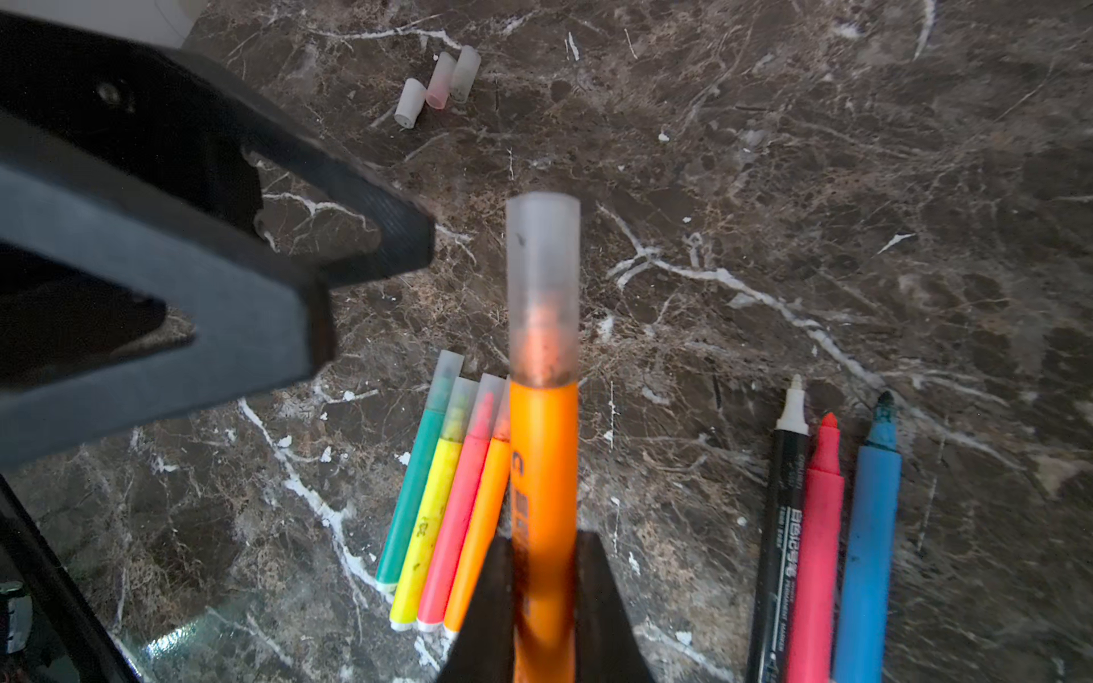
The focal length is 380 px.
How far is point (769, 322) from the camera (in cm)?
20.4
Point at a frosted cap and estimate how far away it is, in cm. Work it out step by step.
Pixel: (542, 283)
Opposite edges: (506, 289), (579, 289)
Size in pixels = 579 - 506 = 73 px
Real size ≈ 1.5 cm
Distance from the camera = focal length × real size / size in pixels = 380 × 1.5 / 73 = 7.8 cm
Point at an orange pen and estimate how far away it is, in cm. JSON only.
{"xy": [544, 461], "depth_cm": 7.9}
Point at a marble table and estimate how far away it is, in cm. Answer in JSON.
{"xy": [829, 177], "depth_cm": 21.2}
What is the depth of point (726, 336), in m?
0.208
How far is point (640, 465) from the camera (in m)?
0.206
